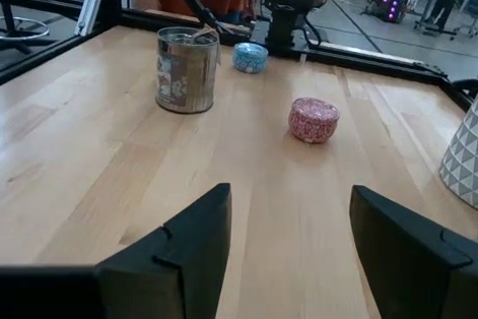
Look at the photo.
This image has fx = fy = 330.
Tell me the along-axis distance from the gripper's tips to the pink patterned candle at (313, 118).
11.5 inches
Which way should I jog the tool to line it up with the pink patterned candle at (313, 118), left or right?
right
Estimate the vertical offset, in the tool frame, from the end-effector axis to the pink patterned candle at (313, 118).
down: 2.3 inches
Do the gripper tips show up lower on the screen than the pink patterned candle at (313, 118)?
yes
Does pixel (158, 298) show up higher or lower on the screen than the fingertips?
lower
